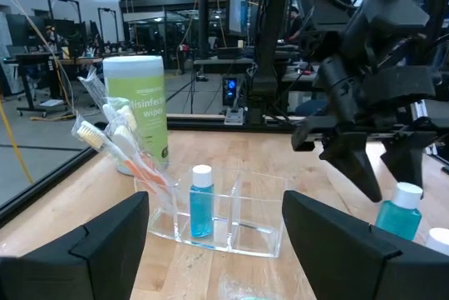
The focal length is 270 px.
- the white lid located at (407, 194) range from camera: 243 mm
- the small blue bottle located at (202, 190) width, estimated: 28 mm
- the small blue bottle located at (202, 190) distance to camera: 315 mm
- direct distance the white lid located at (407, 194)–the small blue bottle located at (202, 190): 198 mm
